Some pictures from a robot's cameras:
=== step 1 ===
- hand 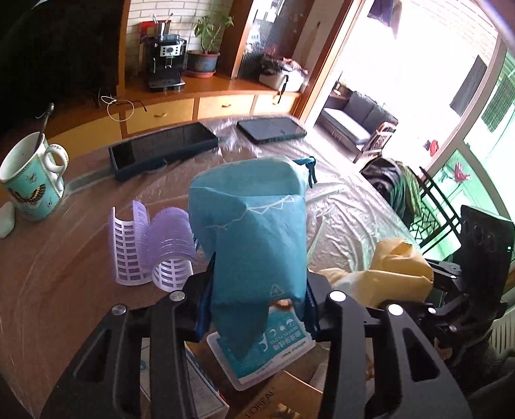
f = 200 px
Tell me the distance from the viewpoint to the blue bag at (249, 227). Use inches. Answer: About 3.4 in.
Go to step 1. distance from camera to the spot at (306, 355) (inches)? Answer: About 6.0 in.
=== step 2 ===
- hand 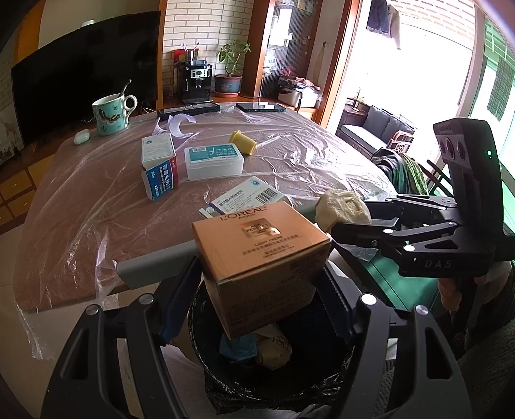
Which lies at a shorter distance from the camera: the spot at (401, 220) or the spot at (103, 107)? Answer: The spot at (401, 220).
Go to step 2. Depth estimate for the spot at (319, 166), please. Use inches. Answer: About 13.5 in.
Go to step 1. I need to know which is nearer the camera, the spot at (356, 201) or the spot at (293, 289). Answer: The spot at (293, 289).
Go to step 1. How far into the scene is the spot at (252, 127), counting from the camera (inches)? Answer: About 13.7 in.
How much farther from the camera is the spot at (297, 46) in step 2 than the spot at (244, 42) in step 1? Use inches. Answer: 13.2 in.
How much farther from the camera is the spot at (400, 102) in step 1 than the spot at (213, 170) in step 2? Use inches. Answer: 64.2 in.
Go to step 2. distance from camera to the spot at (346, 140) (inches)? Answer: About 88.0 in.
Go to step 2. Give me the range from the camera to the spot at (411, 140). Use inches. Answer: About 75.4 in.
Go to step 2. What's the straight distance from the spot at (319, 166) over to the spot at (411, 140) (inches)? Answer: About 102.0 in.
